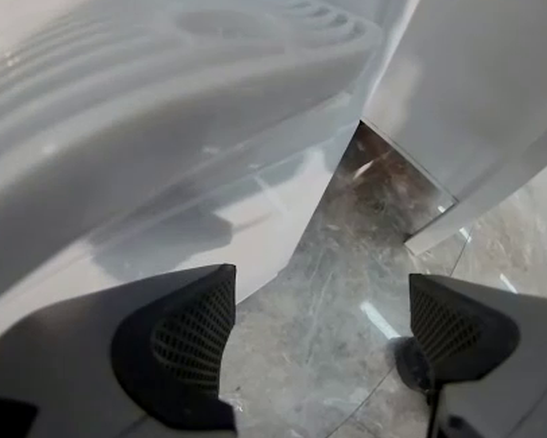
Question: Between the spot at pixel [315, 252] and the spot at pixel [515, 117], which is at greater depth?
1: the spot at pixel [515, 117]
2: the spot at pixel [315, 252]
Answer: 2

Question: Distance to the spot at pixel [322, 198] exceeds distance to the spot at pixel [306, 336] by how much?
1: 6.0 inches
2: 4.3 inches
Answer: 1

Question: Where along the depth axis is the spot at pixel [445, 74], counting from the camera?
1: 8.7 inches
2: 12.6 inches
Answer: 1

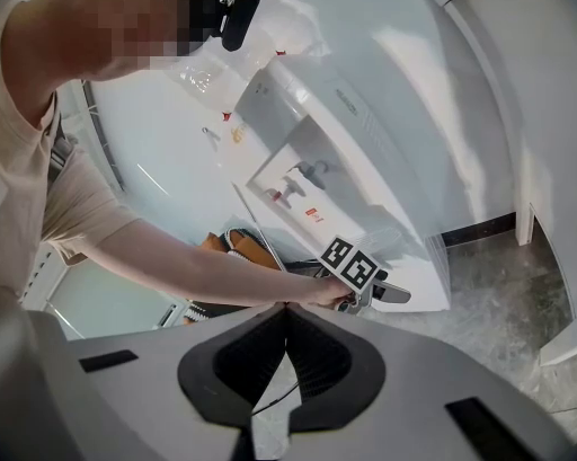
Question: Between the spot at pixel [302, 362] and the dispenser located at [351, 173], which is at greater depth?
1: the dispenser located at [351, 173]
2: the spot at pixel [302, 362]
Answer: 1

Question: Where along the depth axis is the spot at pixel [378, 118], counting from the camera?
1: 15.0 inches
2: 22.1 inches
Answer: 1

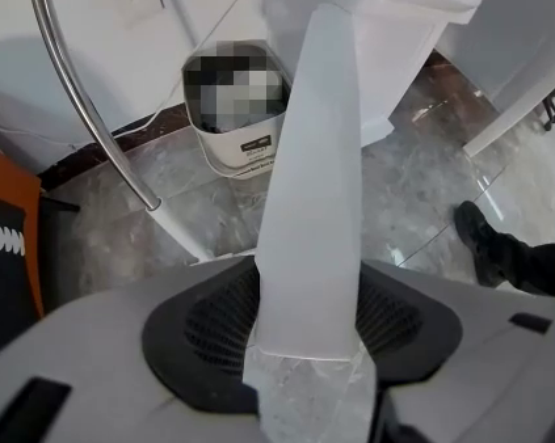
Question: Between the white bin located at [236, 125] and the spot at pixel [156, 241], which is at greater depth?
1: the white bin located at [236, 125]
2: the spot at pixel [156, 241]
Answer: 2

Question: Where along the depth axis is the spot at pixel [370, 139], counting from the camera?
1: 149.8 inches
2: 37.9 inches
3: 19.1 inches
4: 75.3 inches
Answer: 3

